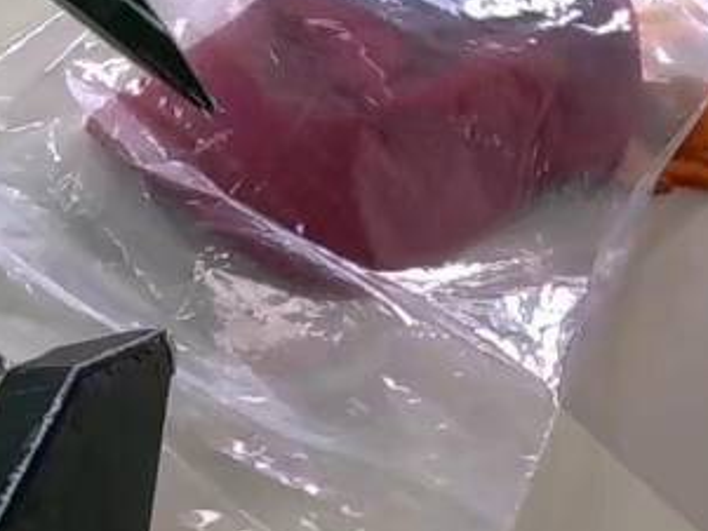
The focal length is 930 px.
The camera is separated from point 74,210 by 30cm.
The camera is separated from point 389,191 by 31cm.
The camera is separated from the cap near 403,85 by 30cm.
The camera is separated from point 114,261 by 29cm.
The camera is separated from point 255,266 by 29cm.
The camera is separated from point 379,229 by 30cm.
